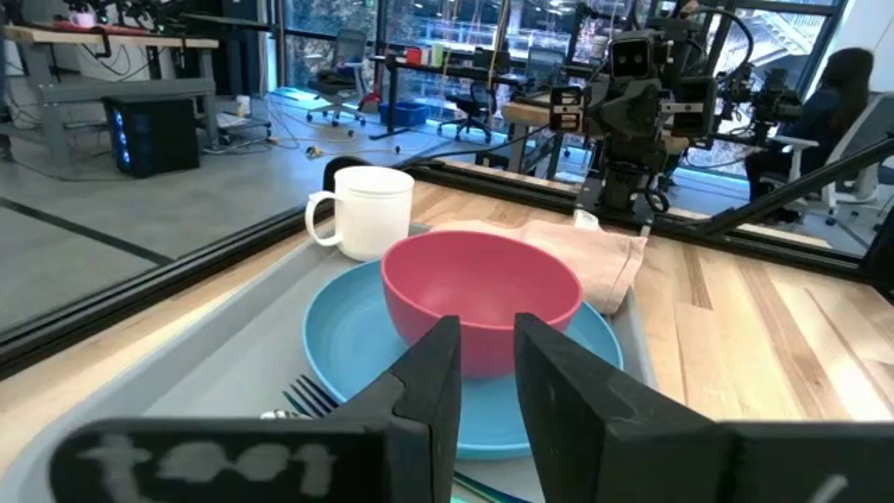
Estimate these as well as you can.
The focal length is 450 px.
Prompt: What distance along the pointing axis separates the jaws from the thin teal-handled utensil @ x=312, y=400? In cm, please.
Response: 17.1 centimeters

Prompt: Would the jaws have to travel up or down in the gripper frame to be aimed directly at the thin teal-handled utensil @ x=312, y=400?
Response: down

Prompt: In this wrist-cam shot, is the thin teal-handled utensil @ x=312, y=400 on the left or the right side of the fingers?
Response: left

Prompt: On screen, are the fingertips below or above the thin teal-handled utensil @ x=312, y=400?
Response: above

